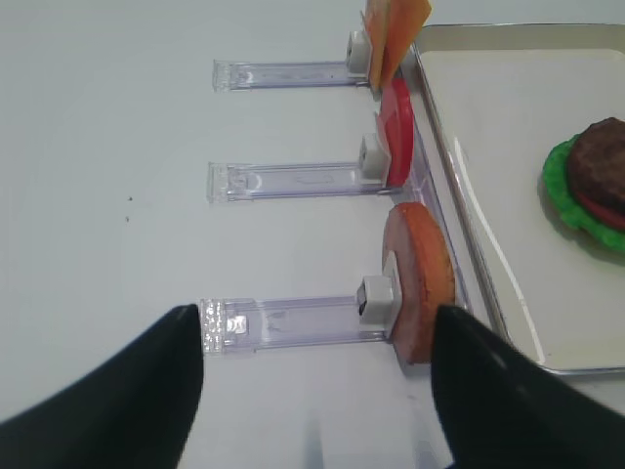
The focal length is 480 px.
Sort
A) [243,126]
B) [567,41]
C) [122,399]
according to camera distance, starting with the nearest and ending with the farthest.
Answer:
[122,399]
[243,126]
[567,41]

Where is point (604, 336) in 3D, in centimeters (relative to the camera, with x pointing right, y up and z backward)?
(20.2, -8.6, -33.4)

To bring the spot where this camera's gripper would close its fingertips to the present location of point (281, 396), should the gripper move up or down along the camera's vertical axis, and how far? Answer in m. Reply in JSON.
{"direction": "down", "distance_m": 0.089}

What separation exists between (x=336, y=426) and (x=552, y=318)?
171 mm

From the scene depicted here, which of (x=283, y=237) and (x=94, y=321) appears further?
(x=283, y=237)

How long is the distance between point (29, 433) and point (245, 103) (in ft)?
1.370

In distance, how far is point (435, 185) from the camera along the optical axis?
0.406 m

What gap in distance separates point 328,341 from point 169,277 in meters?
0.126

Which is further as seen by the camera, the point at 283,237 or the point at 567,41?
the point at 567,41

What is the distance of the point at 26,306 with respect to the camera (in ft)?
1.107

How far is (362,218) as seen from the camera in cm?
38.4

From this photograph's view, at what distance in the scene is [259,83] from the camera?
476 mm

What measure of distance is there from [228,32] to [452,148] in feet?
0.896

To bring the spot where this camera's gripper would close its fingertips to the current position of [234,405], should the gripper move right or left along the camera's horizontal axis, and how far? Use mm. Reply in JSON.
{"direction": "left", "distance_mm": 51}

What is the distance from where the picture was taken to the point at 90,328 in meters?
0.329

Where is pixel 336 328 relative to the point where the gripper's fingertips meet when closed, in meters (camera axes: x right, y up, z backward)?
(0.015, -0.052, -0.209)

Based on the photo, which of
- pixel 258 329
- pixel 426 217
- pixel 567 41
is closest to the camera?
pixel 426 217

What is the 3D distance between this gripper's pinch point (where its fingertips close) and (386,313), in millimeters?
191

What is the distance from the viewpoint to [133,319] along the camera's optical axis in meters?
0.332

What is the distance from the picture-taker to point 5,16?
537 mm

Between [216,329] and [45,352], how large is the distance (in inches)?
4.39

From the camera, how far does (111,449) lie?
0.070 meters

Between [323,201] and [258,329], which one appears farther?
[323,201]

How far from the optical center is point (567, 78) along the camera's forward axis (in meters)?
0.485

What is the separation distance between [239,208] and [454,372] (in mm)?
302

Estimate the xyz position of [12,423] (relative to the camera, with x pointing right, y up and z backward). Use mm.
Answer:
(-43, -30, -68)

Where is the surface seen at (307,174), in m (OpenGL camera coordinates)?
(-0.006, 0.033, -0.410)
